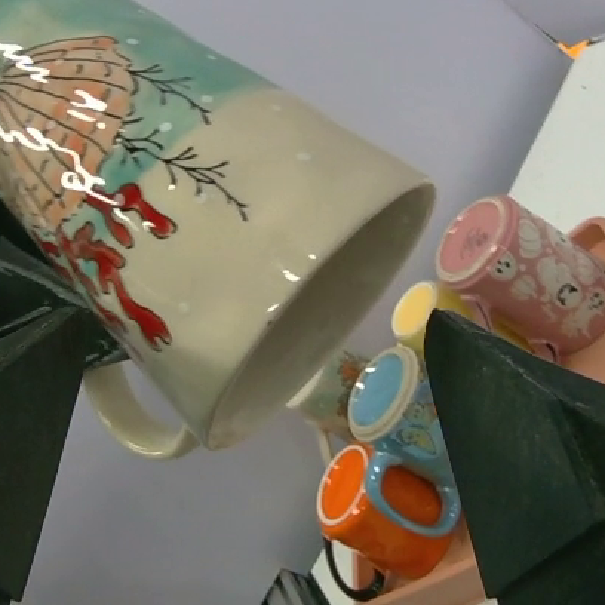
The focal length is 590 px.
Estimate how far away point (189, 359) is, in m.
0.116
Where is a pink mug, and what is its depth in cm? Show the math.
Pixel: (516, 267)
Edge pixels: (448, 230), (603, 331)
Apparent size = √((603 - 448)² + (331 - 230)²) = 185 px
Real size ≈ 14.0 cm
Distance from the camera = focal length × real size / apparent size = 590 × 14.0 / 185 = 44.6 cm
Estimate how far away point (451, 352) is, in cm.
12.9
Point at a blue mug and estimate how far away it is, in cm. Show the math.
Pixel: (392, 411)
Edge pixels: (376, 357), (422, 534)
Apparent size = √((422 - 376)² + (534 - 357)²) = 183 px
Real size ≈ 13.8 cm
Distance from the camera = focal length × real size / apparent size = 590 × 13.8 / 183 = 44.5 cm
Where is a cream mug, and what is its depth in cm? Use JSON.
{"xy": [227, 226], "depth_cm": 11.5}
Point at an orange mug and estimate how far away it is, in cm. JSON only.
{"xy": [349, 519], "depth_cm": 45.5}
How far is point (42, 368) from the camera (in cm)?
11.7
